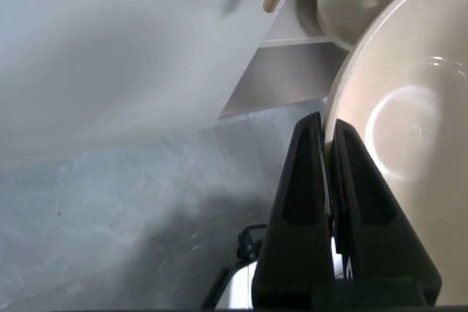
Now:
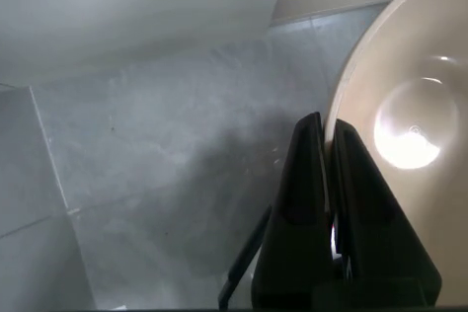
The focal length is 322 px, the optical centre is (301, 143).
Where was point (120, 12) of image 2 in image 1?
[113, 110]
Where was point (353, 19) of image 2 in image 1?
[281, 113]
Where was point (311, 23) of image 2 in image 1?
[247, 116]
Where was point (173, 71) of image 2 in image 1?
[125, 157]
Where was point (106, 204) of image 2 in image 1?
[41, 295]
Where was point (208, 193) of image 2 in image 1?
[155, 271]
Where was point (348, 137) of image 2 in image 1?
on the gripper
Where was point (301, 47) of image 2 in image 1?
[240, 135]
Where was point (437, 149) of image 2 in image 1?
hidden
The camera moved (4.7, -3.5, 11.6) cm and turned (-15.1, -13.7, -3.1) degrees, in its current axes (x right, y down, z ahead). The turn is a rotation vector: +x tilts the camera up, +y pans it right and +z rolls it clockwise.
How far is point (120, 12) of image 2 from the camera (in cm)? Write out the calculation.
Same point in image 1: (113, 110)
Lens distortion: small
With the camera's turn undone = (113, 110) rotated by (15.1, 13.7, 3.1) degrees = (201, 20)
Disparity in x = 201 - 120 = 81 px
Pixels from centre = 201 - 301 = -100 px
Depth = (focal length * move right - pixels from centre * move ahead) / disparity = (322 * 4.7 - (-100) * 11.6) / 81 = (1513.4 - (-1160)) / 81 = 2673.4 / 81 = 33.0 cm
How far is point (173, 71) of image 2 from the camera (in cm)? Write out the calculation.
Same point in image 1: (125, 157)
Lens distortion: small
With the camera's turn undone = (125, 157) rotated by (15.1, 13.7, 3.1) degrees = (214, 66)
Disparity in x = 214 - 173 = 41 px
Pixels from centre = 214 - 301 = -87 px
Depth = (focal length * move right - pixels from centre * move ahead) / disparity = (322 * 4.7 - (-87) * 11.6) / 41 = (1513.4 - (-1009.2)) / 41 = 2522.6 / 41 = 61.5 cm
